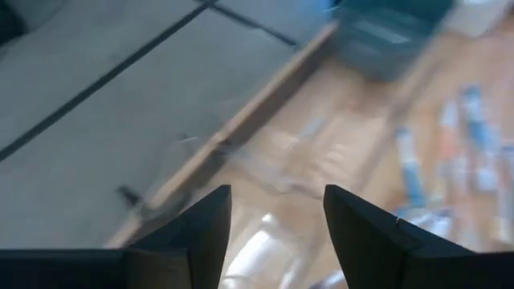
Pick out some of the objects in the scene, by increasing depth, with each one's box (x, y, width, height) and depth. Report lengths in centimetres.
blue tube: [396, 128, 30, 80], 32.9 cm
dark green plastic bin: [332, 0, 122, 81], 35.5 cm
blue tube: [463, 85, 28, 65], 37.4 cm

